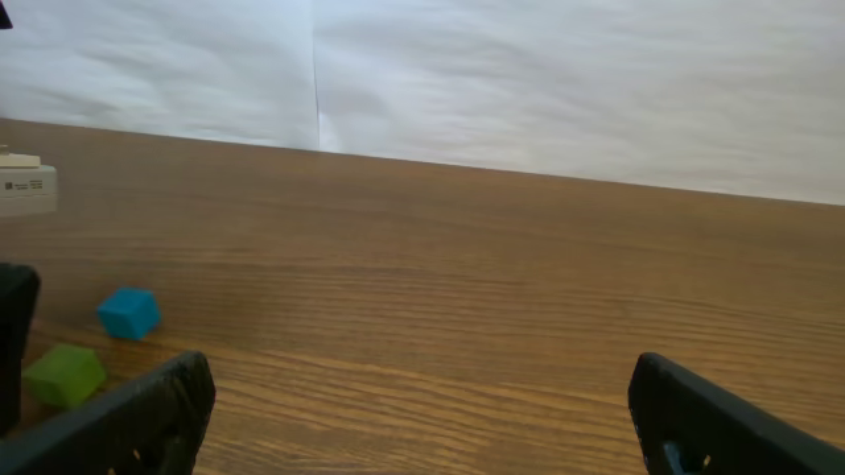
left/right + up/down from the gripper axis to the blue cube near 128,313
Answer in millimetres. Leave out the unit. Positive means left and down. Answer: [216, 120]
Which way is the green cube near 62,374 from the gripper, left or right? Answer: left
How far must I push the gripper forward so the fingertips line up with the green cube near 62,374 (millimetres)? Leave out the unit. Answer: 113
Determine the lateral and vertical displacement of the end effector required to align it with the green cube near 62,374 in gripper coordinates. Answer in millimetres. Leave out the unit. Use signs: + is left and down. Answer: [219, 119]
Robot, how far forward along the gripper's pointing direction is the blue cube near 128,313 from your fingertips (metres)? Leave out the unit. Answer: 0.174
